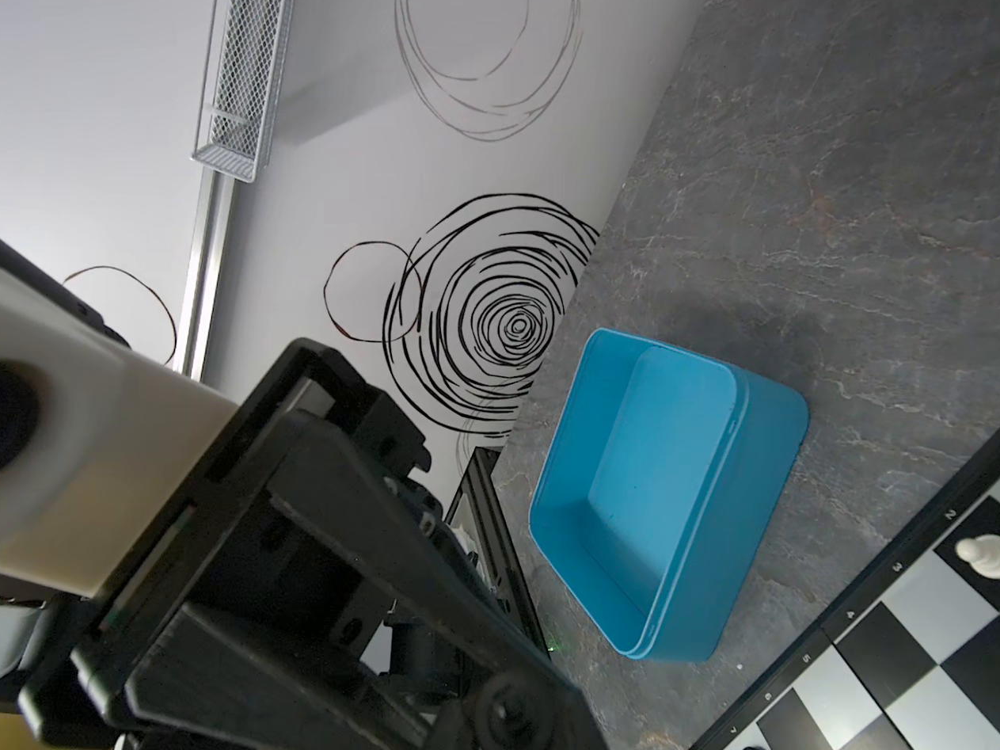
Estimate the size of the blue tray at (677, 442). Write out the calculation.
Actual span ~ 20.7 cm
Opposite edges: (605, 637), (706, 357)
Span in the image = sqrt((706 - 605)**2 + (637 - 357)**2) = 298 px
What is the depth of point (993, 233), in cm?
25.4
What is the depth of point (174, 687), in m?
0.102
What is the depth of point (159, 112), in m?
0.502
